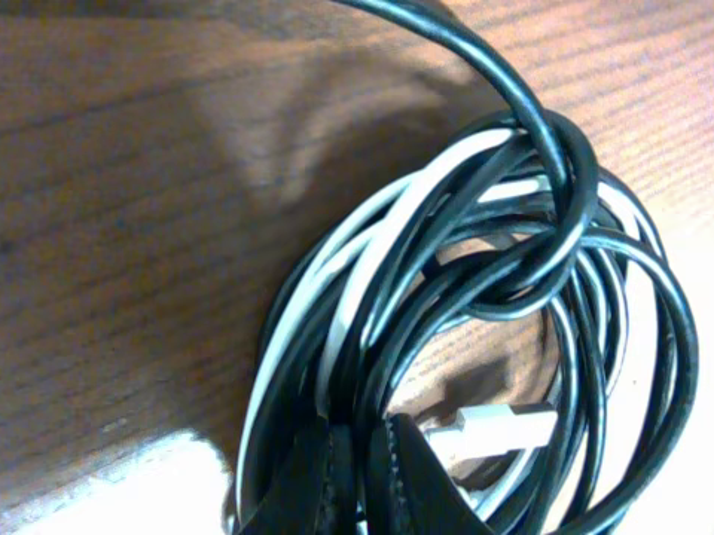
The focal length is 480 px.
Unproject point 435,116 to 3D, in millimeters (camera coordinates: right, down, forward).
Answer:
(17, -32, 103)

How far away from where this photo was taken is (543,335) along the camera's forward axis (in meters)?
0.14

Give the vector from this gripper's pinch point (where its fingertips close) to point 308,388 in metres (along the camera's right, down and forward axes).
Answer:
(-0.008, -0.011, -0.005)

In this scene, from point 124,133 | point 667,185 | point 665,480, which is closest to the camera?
point 124,133

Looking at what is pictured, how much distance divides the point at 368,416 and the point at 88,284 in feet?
0.17

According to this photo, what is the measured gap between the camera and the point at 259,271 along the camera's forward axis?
93 millimetres

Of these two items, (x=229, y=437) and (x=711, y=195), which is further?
(x=711, y=195)

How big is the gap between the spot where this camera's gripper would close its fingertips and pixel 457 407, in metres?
0.04

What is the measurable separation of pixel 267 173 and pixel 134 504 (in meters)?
0.07

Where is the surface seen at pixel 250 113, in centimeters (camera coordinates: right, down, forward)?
(-1.9, -2.7, 8.4)

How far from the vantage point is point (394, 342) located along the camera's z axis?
0.09m

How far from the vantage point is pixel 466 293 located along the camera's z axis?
9.0cm

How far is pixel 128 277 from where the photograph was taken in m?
0.08

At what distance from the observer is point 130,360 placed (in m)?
0.09

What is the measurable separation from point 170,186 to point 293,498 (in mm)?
53

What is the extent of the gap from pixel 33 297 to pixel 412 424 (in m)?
0.07

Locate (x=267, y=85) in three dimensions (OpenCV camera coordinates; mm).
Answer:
(-16, -32, 84)

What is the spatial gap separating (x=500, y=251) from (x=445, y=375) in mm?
44

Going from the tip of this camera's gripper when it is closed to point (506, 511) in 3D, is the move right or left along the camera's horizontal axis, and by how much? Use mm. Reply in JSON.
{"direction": "right", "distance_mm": 39}

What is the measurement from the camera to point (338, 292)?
0.287 ft

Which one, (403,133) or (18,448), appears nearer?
(18,448)

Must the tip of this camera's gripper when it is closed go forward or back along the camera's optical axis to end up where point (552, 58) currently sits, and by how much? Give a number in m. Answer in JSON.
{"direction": "forward", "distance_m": 0.020}

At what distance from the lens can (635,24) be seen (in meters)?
0.13

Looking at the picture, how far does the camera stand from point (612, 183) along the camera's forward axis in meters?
0.11

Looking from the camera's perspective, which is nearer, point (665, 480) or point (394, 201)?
point (394, 201)

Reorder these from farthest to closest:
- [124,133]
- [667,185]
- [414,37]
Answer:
[667,185]
[414,37]
[124,133]
